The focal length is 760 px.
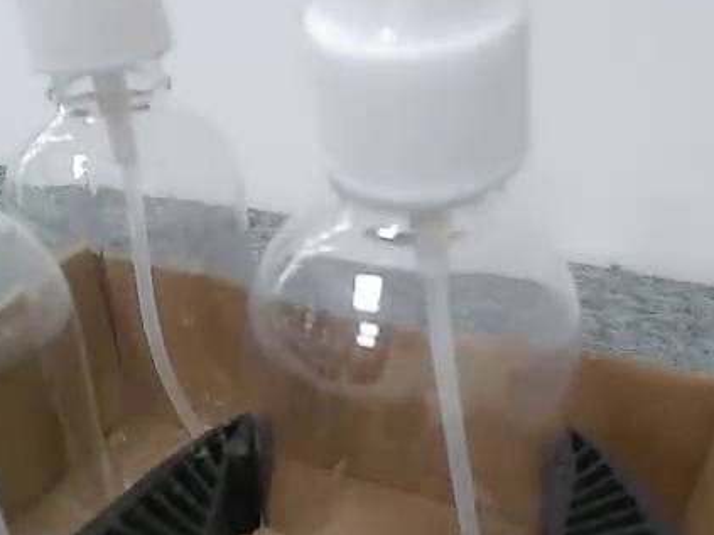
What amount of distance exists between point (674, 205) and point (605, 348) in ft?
0.21

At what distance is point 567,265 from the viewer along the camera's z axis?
0.32 m

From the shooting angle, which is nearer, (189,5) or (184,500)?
(184,500)

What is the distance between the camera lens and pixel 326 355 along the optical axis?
0.10m

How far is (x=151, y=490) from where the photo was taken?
0.10 m

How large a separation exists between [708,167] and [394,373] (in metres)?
0.23

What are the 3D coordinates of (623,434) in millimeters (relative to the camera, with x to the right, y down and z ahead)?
(60, 37, 170)

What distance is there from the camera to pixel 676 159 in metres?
0.28

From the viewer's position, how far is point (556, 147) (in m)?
0.30

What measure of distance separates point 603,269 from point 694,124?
0.07m

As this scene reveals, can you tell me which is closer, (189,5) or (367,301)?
(367,301)

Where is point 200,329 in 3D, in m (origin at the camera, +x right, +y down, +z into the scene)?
(-0.040, 0.016, 0.196)

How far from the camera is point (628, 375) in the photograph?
16.4cm

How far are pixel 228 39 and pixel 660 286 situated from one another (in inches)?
8.14

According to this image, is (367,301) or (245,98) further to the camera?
(245,98)

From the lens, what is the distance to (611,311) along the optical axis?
0.29 metres

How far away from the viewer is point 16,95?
38.0 cm

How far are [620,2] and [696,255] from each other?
0.10 meters

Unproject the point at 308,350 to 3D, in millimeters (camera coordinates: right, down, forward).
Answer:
(-6, 11, 99)

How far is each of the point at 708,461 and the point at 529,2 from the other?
179 mm

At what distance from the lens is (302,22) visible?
311 millimetres
